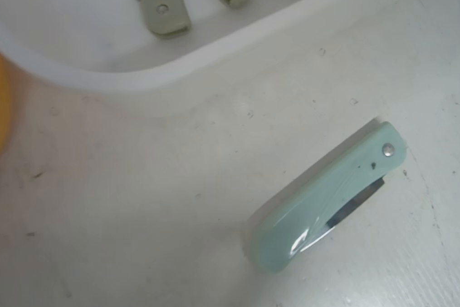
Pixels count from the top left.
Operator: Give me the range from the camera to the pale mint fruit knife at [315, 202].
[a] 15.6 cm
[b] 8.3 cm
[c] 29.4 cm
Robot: [a] 15.6 cm
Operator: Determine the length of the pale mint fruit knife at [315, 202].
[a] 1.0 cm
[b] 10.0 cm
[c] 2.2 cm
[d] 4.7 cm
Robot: [b] 10.0 cm
